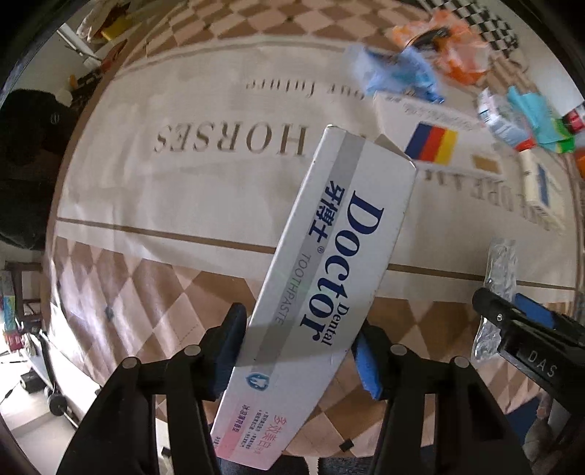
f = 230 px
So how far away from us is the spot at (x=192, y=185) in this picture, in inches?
About 7.6in.
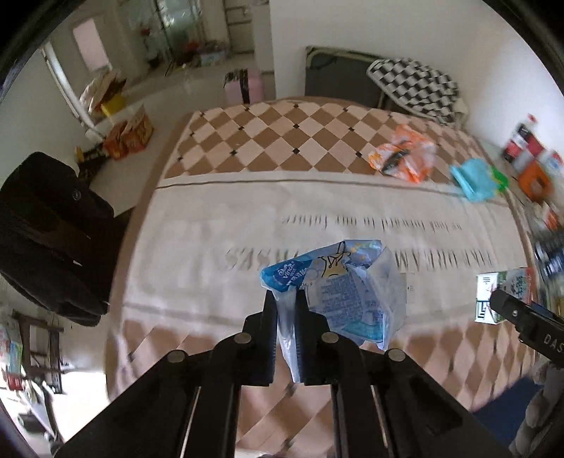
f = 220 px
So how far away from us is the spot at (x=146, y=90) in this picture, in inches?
About 100.4in.
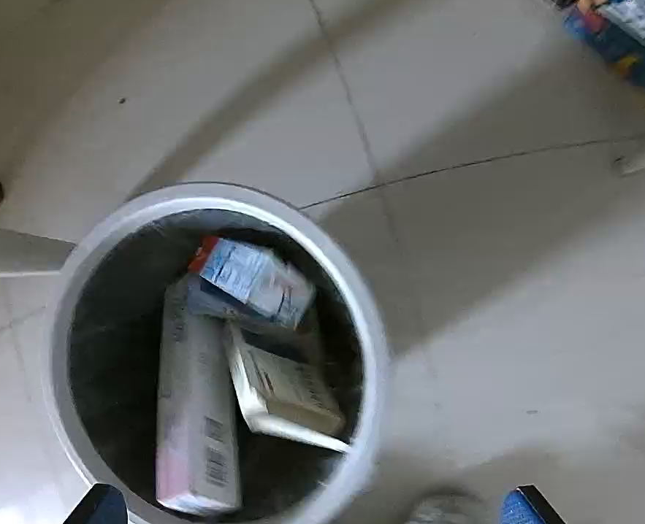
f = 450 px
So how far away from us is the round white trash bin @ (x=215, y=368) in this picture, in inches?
About 12.3in.
